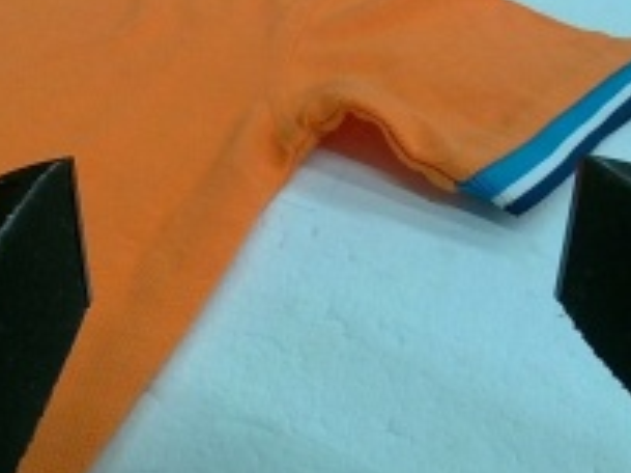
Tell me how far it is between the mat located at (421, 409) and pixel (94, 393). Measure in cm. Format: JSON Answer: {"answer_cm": 7}
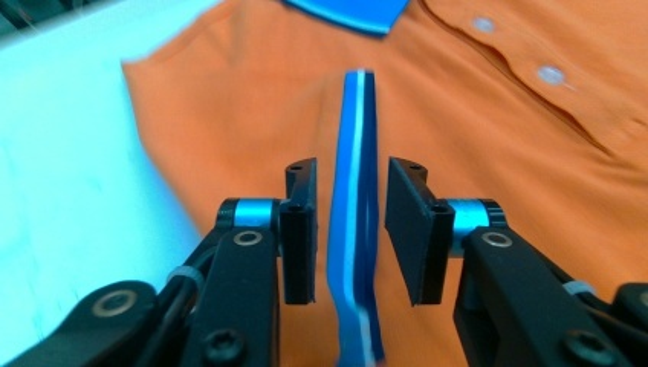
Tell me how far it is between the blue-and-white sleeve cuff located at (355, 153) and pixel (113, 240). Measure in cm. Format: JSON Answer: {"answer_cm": 12}
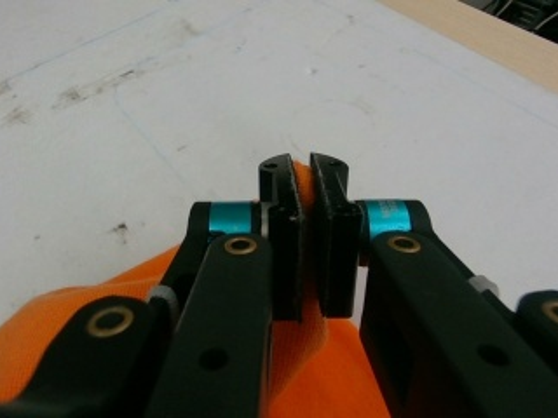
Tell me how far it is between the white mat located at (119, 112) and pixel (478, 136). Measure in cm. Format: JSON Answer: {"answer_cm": 21}
